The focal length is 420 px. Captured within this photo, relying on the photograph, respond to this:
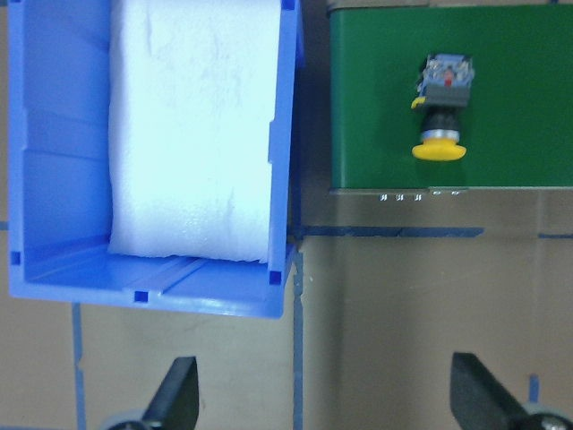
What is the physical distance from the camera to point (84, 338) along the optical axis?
17.68 inches

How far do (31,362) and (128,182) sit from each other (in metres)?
0.24

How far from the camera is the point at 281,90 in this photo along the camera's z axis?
0.908 feet

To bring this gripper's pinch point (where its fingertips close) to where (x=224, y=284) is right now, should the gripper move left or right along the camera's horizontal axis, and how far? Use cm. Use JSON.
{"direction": "left", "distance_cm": 6.4}

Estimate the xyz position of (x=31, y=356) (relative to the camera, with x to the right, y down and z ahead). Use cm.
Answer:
(-28.3, 15.3, 45.5)

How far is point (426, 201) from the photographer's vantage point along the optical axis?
0.41 m

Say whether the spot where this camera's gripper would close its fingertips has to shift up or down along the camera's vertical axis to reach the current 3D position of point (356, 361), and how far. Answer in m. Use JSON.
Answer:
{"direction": "down", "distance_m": 0.092}

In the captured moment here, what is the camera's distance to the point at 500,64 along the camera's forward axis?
0.33 meters

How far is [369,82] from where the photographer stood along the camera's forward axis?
13.33 inches

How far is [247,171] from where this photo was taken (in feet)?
1.27

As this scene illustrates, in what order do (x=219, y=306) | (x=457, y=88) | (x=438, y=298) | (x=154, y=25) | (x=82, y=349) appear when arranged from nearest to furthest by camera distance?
(x=219, y=306)
(x=457, y=88)
(x=154, y=25)
(x=438, y=298)
(x=82, y=349)

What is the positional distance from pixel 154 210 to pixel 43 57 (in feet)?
0.50

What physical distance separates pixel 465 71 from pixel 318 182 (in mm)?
165

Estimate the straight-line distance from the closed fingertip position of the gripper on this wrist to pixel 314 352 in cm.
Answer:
28.5

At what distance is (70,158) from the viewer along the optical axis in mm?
346

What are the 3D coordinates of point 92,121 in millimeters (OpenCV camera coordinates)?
(-176, -86, 372)

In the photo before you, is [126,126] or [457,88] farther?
[126,126]

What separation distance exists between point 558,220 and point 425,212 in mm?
128

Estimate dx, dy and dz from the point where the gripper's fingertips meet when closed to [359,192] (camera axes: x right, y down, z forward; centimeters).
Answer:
(4.6, -7.8, 18.5)

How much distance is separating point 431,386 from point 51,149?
415mm

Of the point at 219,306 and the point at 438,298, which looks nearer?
the point at 219,306

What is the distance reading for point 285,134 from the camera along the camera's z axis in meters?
0.28

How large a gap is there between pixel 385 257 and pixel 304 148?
137mm

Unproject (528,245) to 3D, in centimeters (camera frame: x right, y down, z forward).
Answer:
(23.7, 2.8, 40.9)

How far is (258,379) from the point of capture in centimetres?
43.9

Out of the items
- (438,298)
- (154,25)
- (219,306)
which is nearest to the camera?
(219,306)

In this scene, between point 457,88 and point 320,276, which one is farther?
point 320,276
